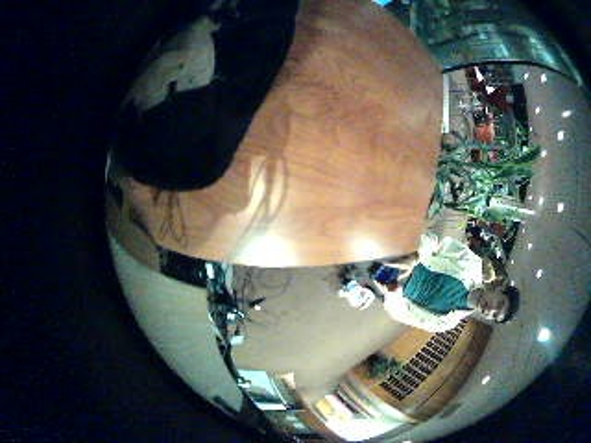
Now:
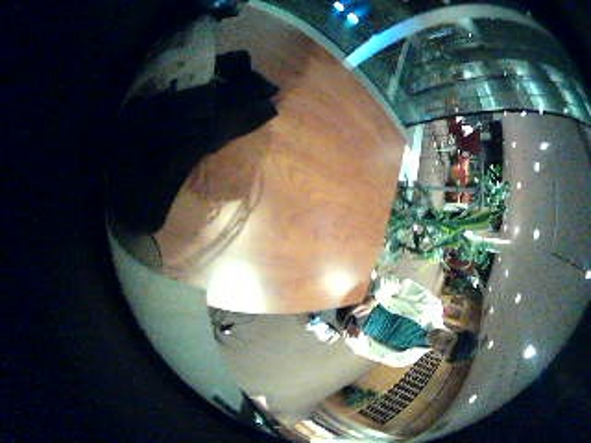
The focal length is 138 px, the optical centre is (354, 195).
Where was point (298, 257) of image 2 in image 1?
[353, 174]
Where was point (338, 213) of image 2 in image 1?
[395, 125]
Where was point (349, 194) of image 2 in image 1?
[404, 107]
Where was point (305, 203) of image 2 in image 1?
[359, 102]
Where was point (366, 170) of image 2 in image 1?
[415, 88]
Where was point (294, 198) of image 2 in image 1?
[346, 93]
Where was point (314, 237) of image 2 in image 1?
[372, 149]
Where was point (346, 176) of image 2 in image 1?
[397, 86]
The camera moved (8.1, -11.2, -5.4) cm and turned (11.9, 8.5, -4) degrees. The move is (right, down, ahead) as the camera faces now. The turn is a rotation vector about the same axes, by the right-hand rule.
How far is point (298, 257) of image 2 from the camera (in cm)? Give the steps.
Same point in image 1: (353, 174)
Lens distortion: too large to triangulate
Depth by eye ≈ 24.8 cm
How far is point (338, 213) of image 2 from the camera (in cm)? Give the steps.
Same point in image 1: (395, 125)
Lens distortion: too large to triangulate
Depth by eye ≈ 31.3 cm
